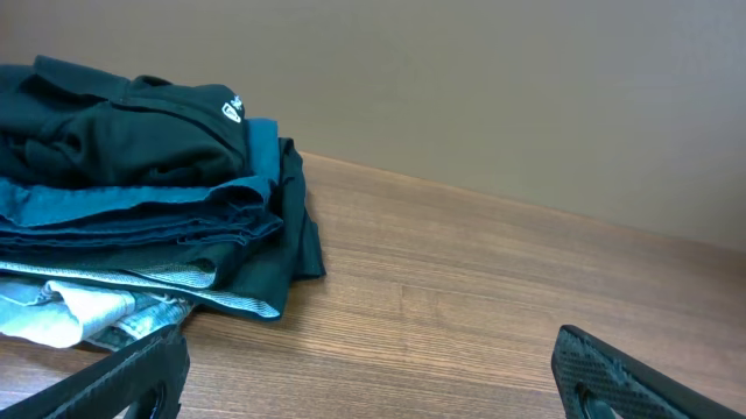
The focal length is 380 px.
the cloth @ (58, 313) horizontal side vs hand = left
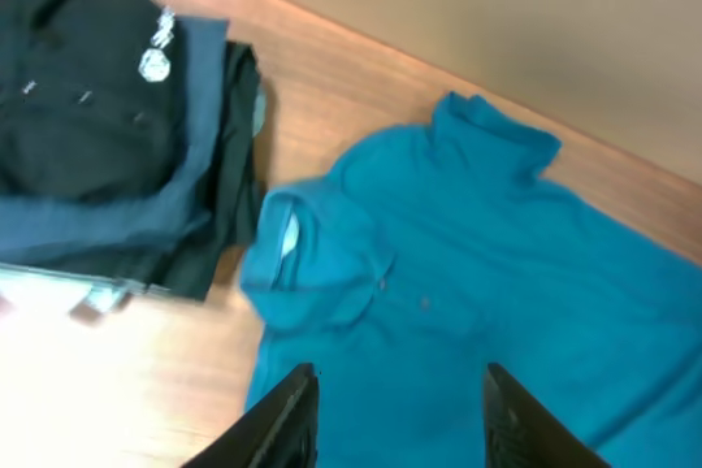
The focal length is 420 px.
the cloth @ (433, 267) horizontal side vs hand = right
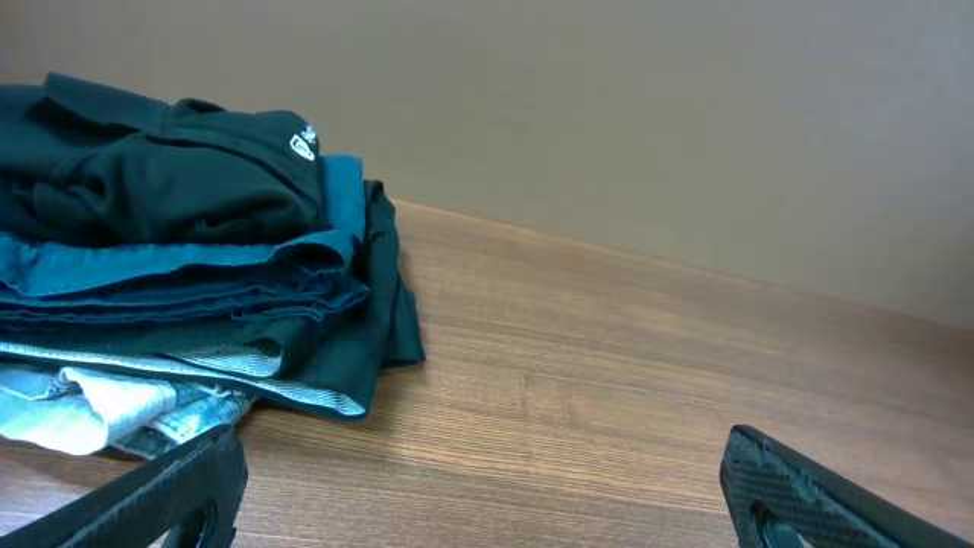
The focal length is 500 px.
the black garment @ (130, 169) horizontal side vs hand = left
